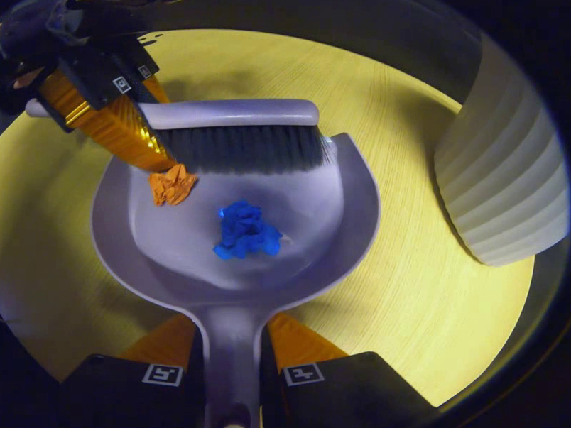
distance camera to the point at (367, 270): 0.17 meters.
closer to camera (the point at (408, 152) vs the point at (62, 223)): The point at (62, 223).
range to the point at (67, 194): 0.17 meters.
farther of the point at (356, 88) and the point at (260, 179): The point at (356, 88).
Euclidean distance the point at (340, 262) to the point at (260, 179): 0.09 meters.
range to the point at (340, 262): 0.14 meters.
the point at (356, 88) distance from the point at (408, 152): 0.14 meters.
d(the point at (62, 223), the point at (367, 270)): 0.30 meters.
